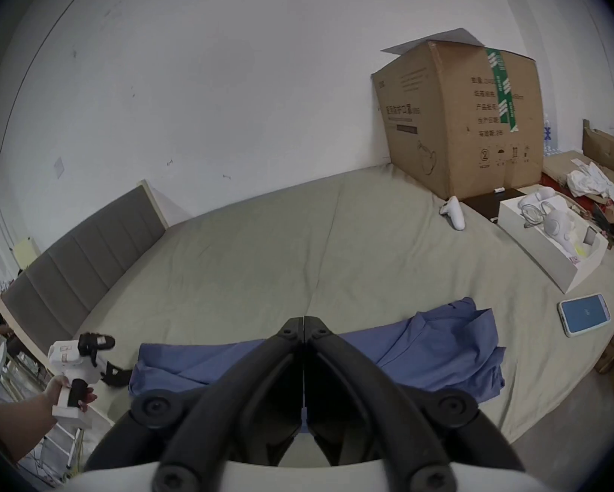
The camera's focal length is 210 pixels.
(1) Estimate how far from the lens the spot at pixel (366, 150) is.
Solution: 41.7 inches, roughly.
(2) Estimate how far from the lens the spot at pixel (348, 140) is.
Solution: 40.7 inches, roughly.
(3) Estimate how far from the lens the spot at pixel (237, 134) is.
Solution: 39.7 inches, roughly.
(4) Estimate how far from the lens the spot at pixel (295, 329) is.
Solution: 3.8 inches, roughly.
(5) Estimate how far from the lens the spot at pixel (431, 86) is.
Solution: 16.7 inches, roughly.
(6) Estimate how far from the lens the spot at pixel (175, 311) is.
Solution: 19.3 inches, roughly.
